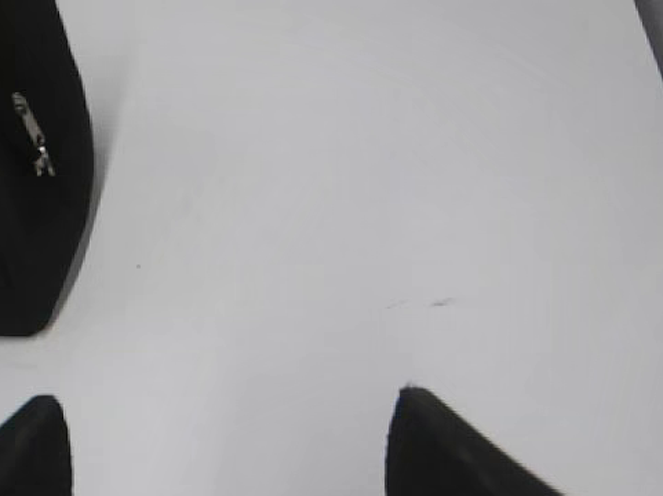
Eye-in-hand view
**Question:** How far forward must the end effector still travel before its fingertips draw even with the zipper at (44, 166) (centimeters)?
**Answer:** Close to 24.6 centimeters.

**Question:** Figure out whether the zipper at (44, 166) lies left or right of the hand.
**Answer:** Hmm, left.

